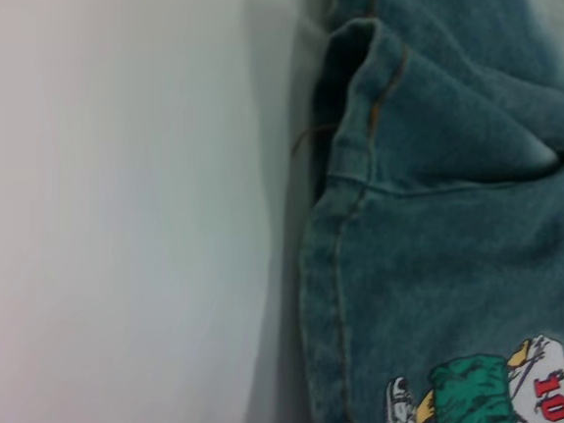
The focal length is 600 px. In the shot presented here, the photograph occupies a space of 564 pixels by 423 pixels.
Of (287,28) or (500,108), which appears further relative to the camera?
(500,108)

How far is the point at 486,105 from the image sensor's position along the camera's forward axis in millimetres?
231

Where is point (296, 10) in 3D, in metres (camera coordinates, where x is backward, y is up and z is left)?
(-0.203, 0.068, -0.005)

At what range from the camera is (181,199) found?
0.168 m

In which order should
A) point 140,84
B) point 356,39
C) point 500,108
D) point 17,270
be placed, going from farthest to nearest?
1. point 500,108
2. point 356,39
3. point 140,84
4. point 17,270

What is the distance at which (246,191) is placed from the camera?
18.3 centimetres

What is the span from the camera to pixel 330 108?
206mm

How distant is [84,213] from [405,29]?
0.131 metres

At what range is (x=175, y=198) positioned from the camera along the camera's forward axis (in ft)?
0.547

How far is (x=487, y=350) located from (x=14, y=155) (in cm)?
19.3

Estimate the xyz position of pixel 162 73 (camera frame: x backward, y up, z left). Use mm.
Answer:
(-167, 39, 33)

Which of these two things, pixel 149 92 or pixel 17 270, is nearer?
pixel 17 270

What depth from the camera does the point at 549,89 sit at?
0.271 meters

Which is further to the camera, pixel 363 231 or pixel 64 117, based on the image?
pixel 363 231

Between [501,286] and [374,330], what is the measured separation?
76mm

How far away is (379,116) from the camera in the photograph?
202mm

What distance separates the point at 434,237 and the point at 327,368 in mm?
70

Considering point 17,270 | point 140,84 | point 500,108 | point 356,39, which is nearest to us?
point 17,270

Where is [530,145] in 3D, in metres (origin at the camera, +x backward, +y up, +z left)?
(-0.258, 0.028, -0.106)

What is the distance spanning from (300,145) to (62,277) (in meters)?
0.089

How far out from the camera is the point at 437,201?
0.226m

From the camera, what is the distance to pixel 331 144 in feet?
0.673

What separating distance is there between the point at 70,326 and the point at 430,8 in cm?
18.9
